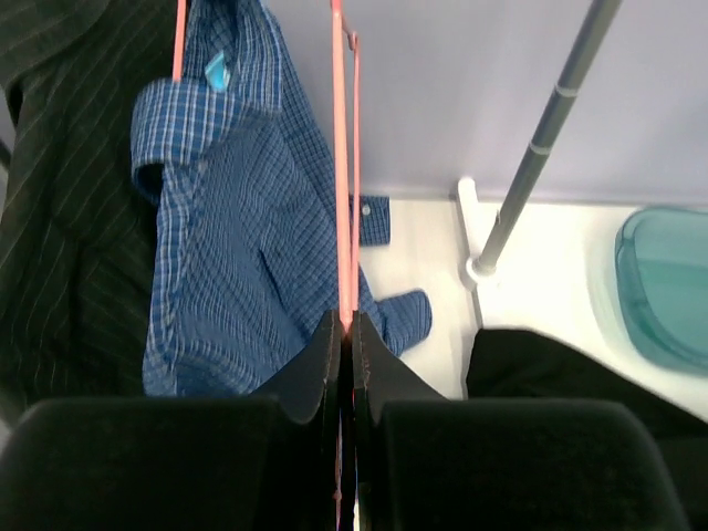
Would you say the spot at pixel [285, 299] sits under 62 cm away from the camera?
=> yes
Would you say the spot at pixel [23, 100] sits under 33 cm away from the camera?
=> yes
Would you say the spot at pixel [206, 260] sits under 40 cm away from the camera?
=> yes
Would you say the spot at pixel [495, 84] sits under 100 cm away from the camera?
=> yes
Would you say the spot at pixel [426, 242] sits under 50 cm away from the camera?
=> no
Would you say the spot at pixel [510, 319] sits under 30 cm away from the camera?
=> no
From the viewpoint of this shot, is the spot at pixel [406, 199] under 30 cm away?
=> no
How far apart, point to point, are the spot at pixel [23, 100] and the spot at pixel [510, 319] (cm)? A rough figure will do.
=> 57 cm
